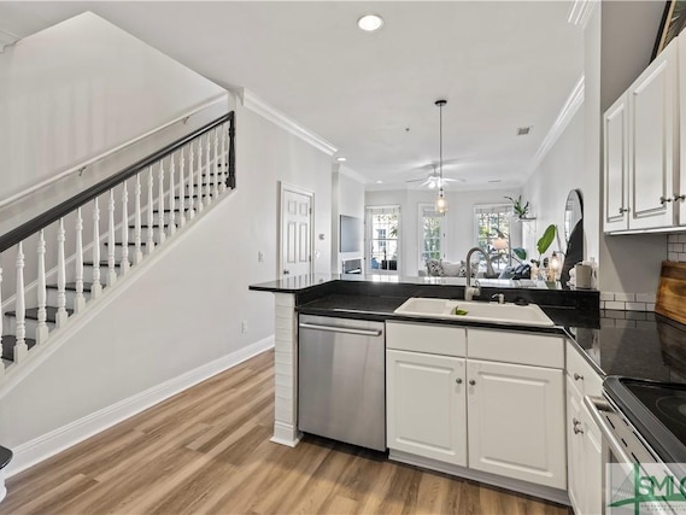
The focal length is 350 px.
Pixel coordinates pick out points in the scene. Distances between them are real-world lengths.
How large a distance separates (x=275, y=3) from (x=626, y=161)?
229cm

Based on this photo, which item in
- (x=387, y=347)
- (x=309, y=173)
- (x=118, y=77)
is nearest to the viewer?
(x=387, y=347)

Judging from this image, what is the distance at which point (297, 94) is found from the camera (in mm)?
3790

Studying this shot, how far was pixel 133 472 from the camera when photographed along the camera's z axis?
2.03m

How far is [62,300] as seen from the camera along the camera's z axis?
2.27 meters

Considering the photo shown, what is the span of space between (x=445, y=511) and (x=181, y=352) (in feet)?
8.12

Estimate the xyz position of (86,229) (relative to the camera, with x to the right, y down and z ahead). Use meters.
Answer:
(-2.37, -0.26, 3.26)

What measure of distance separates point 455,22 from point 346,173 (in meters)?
5.10

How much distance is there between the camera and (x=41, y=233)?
2.18 m

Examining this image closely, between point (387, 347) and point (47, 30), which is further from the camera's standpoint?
point (47, 30)

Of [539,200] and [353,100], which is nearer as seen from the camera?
[353,100]

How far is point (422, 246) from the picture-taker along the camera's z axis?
939cm

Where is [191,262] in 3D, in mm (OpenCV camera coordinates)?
(-1404, 45, 3271)

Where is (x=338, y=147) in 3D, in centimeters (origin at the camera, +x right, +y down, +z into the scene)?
(-8, -179, 575)

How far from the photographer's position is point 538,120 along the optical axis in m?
4.42

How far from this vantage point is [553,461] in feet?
5.60

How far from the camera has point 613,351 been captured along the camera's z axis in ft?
4.44

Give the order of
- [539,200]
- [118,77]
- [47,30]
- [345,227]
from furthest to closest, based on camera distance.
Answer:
1. [345,227]
2. [539,200]
3. [118,77]
4. [47,30]

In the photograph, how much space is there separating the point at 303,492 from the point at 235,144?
10.6 feet

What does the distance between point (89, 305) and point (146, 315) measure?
47 centimetres

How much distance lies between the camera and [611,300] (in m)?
2.06

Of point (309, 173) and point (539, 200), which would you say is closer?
point (309, 173)

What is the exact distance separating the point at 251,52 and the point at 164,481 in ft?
10.3
